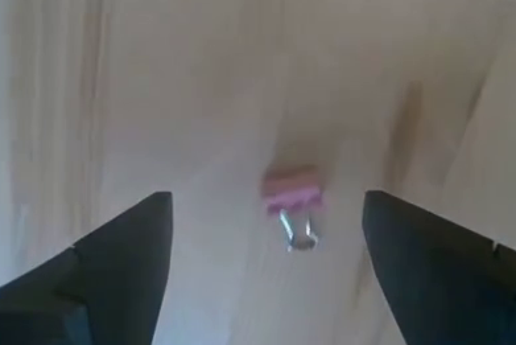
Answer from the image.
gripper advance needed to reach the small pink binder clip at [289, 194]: 7 mm
